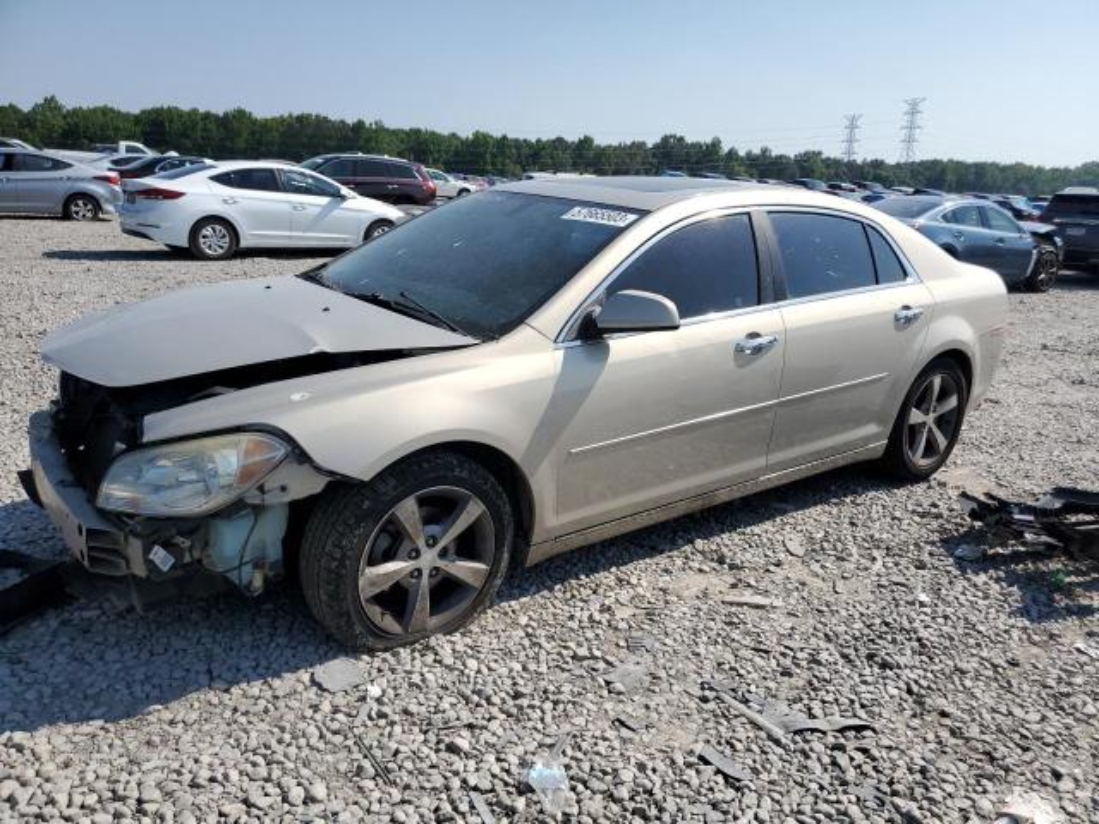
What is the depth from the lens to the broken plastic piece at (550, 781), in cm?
260.7
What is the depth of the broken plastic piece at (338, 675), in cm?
301.6
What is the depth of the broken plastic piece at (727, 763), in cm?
273.6
